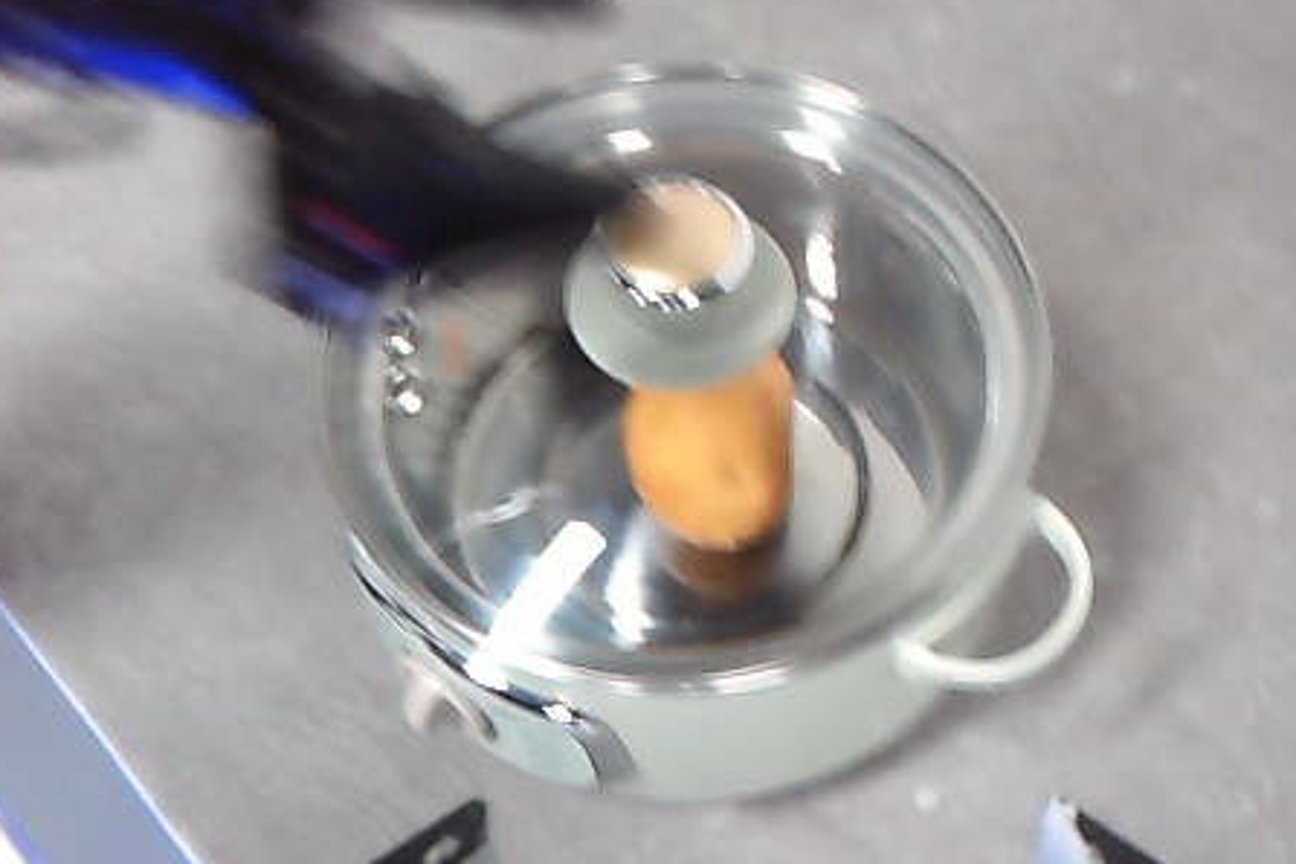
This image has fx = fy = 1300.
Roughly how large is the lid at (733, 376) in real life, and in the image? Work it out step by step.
Physical size ≈ 23.7 cm
Opposite edges: (331, 376), (1048, 376)
Size in the image = 1048 - 331 = 717 px
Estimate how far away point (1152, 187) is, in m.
0.624
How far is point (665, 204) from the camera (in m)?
0.386
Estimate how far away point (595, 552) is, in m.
0.528
